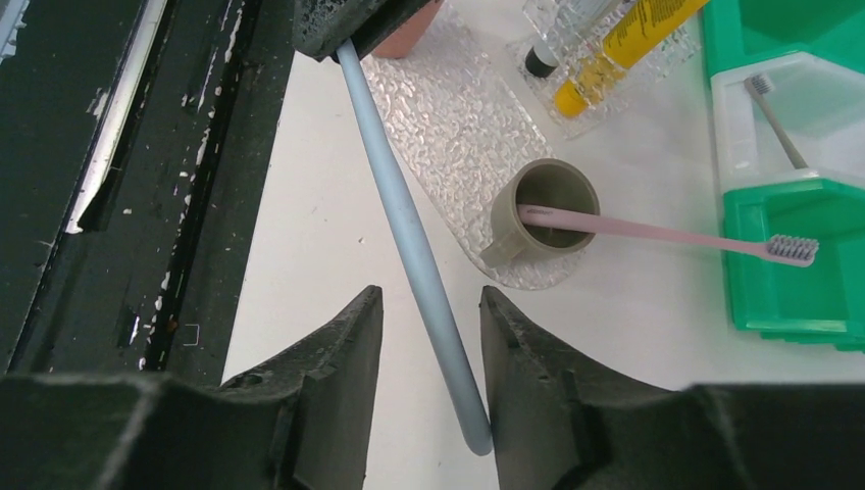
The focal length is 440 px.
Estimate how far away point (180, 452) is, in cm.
3.5
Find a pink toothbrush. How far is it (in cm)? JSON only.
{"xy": [791, 250], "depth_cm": 22.9}
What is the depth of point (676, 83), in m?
0.438
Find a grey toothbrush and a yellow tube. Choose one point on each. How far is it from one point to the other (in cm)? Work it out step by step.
Grey toothbrush: at (758, 84), depth ≈ 38.9 cm
Yellow tube: at (653, 19), depth ≈ 27.8 cm
Offset in the image plane ≈ 15.0 cm
Depth offset = 38.9 − 27.8 = 11.1 cm
Distance = √(offset in the image plane² + depth offset²) = √(15.0² + 11.1²) = 18.7 cm
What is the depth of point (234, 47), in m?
0.313
